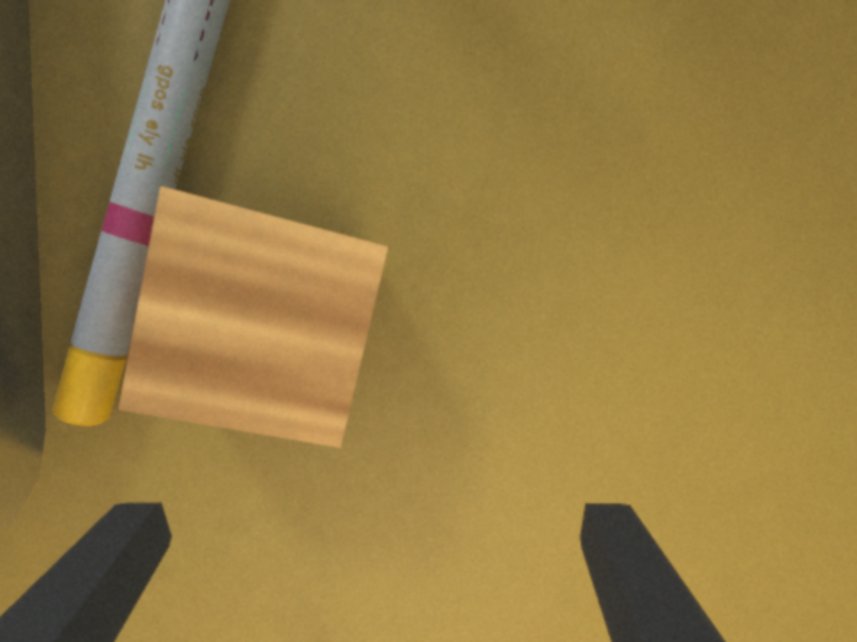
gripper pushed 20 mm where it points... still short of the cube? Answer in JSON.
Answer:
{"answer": false}
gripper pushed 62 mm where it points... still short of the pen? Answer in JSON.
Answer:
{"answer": false}
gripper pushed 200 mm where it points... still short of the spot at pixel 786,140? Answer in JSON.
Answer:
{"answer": false}
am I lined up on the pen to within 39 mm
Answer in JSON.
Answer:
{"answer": false}
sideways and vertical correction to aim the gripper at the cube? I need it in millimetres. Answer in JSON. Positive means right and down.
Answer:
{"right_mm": -18, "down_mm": -30}
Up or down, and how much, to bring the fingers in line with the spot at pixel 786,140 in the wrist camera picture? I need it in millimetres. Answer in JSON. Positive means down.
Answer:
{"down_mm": -52}
